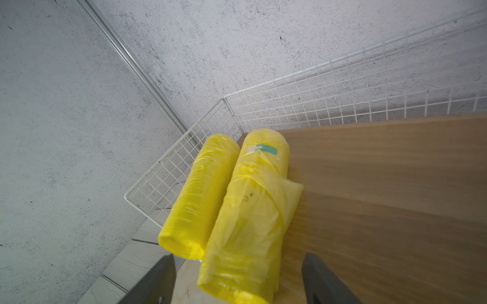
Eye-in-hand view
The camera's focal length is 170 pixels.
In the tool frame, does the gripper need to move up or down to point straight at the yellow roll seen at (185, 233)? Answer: down
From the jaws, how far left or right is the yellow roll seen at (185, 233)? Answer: left by 4.8 cm
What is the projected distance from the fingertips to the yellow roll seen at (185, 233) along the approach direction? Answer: 4.2 cm
